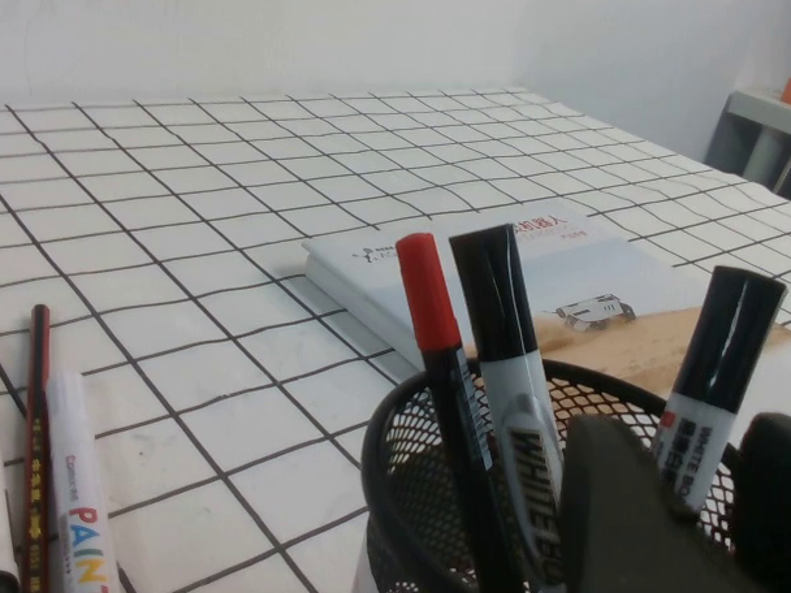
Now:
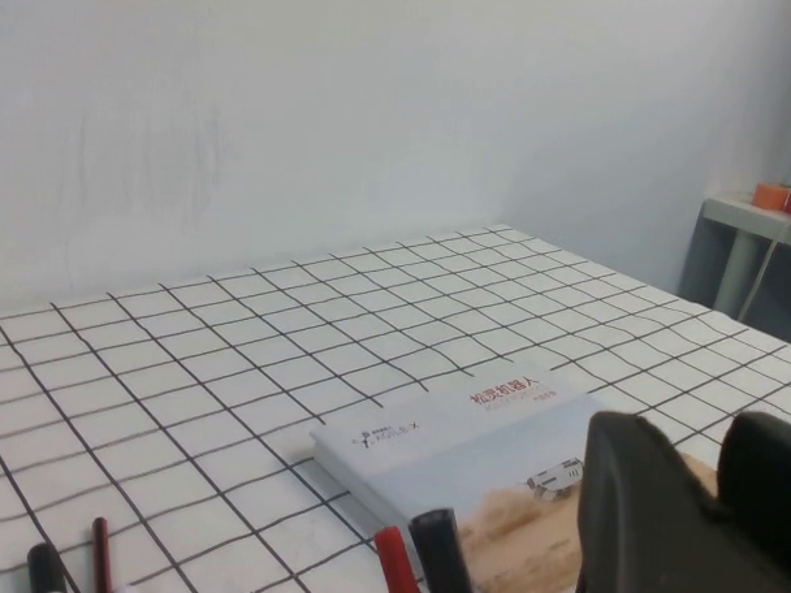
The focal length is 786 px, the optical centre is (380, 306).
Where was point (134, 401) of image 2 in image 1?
[94, 202]
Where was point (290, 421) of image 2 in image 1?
[279, 239]
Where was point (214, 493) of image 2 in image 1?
[184, 297]
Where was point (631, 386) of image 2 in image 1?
[666, 241]
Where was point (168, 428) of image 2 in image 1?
[133, 231]
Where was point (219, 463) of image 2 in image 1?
[192, 270]
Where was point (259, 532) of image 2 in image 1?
[237, 338]
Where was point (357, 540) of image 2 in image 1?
[354, 355]
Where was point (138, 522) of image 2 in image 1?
[89, 315]
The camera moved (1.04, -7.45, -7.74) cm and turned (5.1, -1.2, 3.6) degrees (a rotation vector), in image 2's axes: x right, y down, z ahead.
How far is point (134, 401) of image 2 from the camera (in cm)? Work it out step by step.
In image 1: (94, 202)
Lens distortion: small
With the camera's turn undone = (94, 202) rotated by (-5.1, 1.2, -3.6) degrees = (111, 290)
Parallax in y = 290 - 401 = -111 px
Pixels from centre = 290 - 306 = -16 px
Depth = (focal length * move down - pixels from centre * move ahead) / parallax = (786 * (-7.45) - (-16) * (-7.74)) / (-111) = (-5855.7 - 123.84) / (-111) = -5979.54 / (-111) = 53.9 cm
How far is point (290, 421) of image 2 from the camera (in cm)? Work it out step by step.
In image 1: (279, 239)
Lens distortion: small
With the camera's turn undone = (279, 239) rotated by (-5.1, 1.2, -3.6) degrees = (294, 315)
Parallax in y = 315 - 421 = -106 px
Pixels from centre = 315 - 306 = 9 px
Depth = (focal length * move down - pixels from centre * move ahead) / parallax = (786 * (-7.45) - 9 * (-7.74)) / (-106) = (-5855.7 - (-69.66)) / (-106) = -5786.04 / (-106) = 54.6 cm
